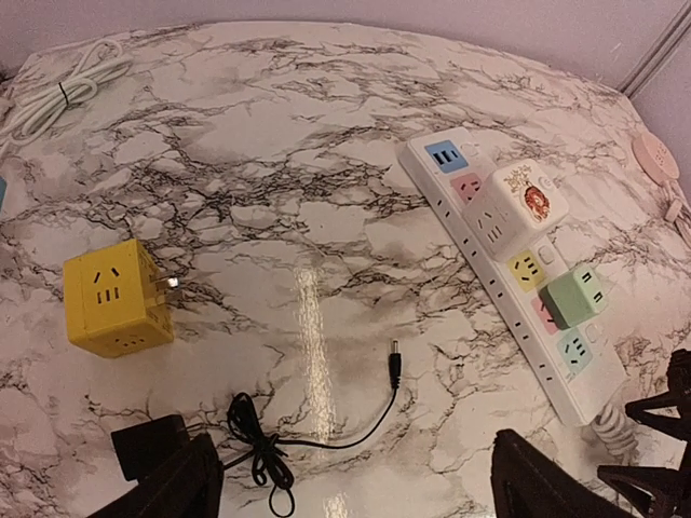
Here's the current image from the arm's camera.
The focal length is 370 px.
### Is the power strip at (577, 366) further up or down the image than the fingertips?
up

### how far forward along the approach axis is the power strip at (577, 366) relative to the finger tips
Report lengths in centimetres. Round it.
14 cm

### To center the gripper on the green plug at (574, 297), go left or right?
right

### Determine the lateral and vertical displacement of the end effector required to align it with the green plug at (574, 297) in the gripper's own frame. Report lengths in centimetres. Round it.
17 cm to the right, 4 cm down

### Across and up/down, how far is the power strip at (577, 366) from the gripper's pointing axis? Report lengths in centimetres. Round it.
19 cm to the right, 10 cm down

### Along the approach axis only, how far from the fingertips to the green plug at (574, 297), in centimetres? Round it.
15 cm

